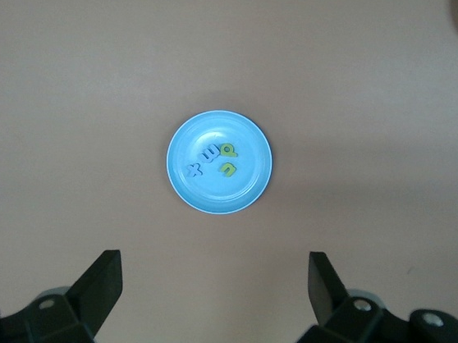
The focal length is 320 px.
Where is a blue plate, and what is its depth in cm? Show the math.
Location: (218, 156)
Edges: (167, 162), (271, 162)
Apparent size = 271 - 167 = 104 px
True size: about 19.8 cm
Distance from the camera = focal length * true size / apparent size = 320 * 19.8 / 104 = 60.9 cm
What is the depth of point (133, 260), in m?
0.654
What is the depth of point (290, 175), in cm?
63.3
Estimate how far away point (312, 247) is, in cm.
65.1
